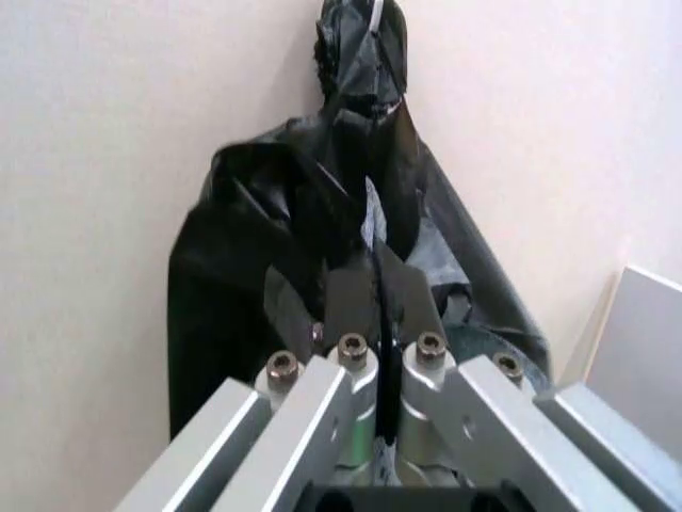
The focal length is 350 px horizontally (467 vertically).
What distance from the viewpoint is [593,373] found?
692 millimetres

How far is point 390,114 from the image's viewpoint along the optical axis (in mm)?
259

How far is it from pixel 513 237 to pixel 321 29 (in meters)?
0.343

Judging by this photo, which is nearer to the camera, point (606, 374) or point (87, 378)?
point (87, 378)

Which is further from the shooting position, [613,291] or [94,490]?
[613,291]

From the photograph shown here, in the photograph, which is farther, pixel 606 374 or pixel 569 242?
pixel 606 374

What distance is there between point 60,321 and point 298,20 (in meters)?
0.245

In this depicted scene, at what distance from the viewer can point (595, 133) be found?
49.0 cm

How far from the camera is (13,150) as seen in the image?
0.210 metres

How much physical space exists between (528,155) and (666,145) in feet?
1.216

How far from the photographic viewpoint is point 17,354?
241 mm

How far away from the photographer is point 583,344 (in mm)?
664

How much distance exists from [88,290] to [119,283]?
20 millimetres

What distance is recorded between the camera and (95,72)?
0.217 metres

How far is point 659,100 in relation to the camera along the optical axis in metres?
0.543

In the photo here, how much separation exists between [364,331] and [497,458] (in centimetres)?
3.9

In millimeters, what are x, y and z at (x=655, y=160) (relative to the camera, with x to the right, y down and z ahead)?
(546, -129, 593)

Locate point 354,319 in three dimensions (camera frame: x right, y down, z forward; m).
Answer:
(0.004, 0.013, 0.098)

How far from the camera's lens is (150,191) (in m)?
0.251

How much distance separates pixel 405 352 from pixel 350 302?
0.023 meters

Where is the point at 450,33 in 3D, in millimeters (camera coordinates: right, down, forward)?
(107, -164, 332)

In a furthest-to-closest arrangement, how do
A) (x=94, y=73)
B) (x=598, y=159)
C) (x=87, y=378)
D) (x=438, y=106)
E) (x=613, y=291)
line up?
1. (x=613, y=291)
2. (x=598, y=159)
3. (x=438, y=106)
4. (x=87, y=378)
5. (x=94, y=73)

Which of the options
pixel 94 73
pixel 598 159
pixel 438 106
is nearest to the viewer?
pixel 94 73
